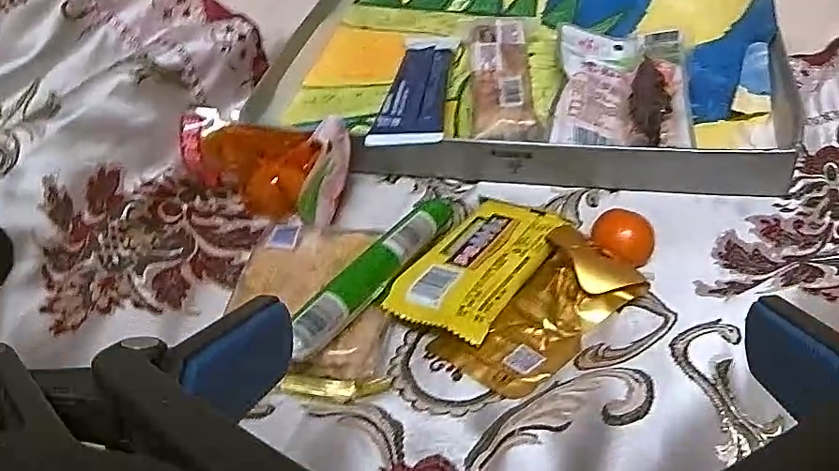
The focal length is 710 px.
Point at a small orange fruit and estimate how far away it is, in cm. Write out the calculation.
Position in the image: (624, 235)
Opposite edges: (594, 220), (653, 250)
Apparent span = sqrt((653 - 594)^2 + (250 - 220)^2) = 66 px
True span: about 3.3 cm
Depth = focal length * true span / apparent span = 710 * 3.3 / 66 = 35.5 cm
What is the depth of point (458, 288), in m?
0.309
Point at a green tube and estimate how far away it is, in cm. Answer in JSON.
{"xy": [375, 270], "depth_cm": 30.5}
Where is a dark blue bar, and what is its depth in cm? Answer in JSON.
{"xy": [418, 97], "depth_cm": 43.7}
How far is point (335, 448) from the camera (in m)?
0.224
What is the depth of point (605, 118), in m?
0.440
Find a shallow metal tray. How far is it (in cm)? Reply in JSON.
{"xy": [577, 164], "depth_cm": 39.4}
